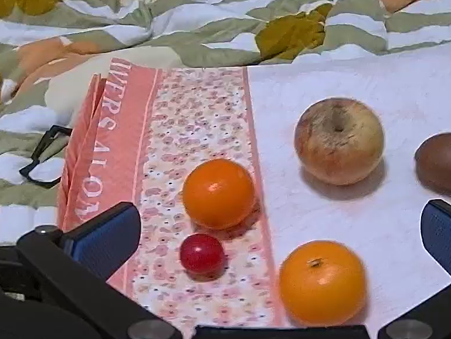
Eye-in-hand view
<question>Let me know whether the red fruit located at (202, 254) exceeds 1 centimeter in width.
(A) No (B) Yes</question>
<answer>B</answer>
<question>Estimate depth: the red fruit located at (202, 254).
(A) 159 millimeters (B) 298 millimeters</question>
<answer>B</answer>
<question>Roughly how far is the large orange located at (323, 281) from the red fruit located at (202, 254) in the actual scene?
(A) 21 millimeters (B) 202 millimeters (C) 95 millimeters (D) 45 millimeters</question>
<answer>C</answer>
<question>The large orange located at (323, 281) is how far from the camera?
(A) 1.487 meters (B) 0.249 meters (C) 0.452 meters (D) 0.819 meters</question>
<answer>B</answer>
